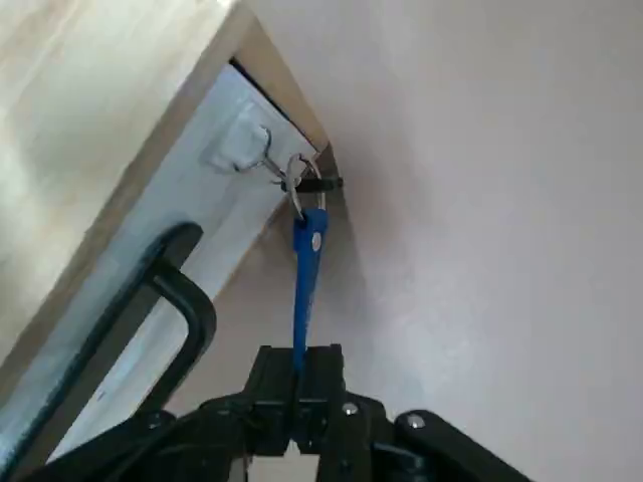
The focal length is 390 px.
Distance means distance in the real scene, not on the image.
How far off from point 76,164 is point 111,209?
13 millimetres

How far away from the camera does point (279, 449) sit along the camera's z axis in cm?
11.2

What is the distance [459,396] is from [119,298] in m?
0.258

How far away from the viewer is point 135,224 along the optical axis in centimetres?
11.6

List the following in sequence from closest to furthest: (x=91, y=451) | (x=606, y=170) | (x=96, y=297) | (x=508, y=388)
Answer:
(x=91, y=451)
(x=96, y=297)
(x=606, y=170)
(x=508, y=388)

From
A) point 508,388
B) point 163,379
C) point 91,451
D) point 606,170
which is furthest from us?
point 508,388

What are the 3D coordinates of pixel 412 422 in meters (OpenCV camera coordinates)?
(0.022, 0.044, 0.097)

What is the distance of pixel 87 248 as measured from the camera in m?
0.101

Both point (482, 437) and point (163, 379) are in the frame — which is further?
point (482, 437)

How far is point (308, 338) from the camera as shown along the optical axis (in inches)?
12.10

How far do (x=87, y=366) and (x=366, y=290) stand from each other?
0.196 metres

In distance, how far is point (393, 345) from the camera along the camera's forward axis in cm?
30.0

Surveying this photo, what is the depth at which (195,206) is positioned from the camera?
5.69 inches

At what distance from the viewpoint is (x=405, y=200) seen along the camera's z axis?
28.8 cm

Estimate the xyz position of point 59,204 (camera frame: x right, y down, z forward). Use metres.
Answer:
(-0.067, -0.010, 0.097)

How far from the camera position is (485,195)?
281mm

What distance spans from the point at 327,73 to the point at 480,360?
24.4cm

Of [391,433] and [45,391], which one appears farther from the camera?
[45,391]

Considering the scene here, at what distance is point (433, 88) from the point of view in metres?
0.277

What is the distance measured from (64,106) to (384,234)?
0.744 feet

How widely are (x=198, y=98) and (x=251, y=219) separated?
139 millimetres

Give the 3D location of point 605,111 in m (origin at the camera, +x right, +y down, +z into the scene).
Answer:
(0.194, -0.092, 0.266)

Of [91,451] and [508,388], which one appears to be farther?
[508,388]
